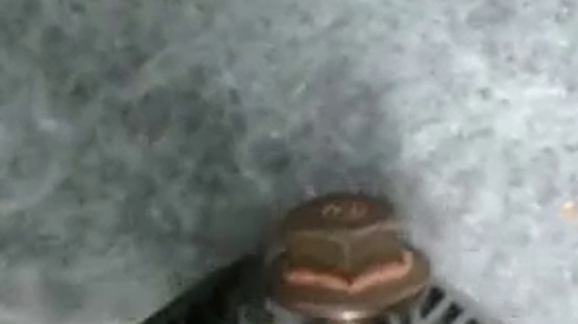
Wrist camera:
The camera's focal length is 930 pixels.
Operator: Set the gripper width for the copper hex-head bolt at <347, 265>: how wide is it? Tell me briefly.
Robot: Somewhere near 1.8 cm.
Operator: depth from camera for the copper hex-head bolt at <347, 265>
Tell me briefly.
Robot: I'd estimate 10.7 cm.
